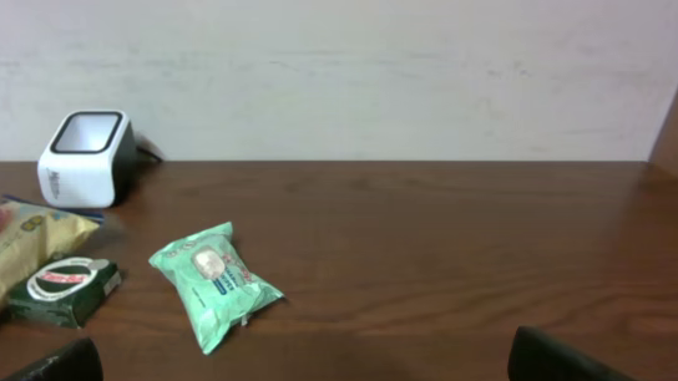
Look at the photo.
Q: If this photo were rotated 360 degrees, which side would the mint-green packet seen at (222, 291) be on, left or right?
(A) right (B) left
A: (B) left
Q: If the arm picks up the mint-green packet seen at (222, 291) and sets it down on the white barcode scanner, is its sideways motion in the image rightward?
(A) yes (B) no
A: (B) no
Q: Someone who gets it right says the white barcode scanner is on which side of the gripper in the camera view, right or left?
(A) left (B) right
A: (A) left
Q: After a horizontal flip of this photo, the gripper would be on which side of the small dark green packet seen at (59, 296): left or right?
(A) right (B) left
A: (B) left
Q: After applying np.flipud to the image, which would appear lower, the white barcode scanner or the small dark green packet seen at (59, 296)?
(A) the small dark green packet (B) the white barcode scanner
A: (B) the white barcode scanner
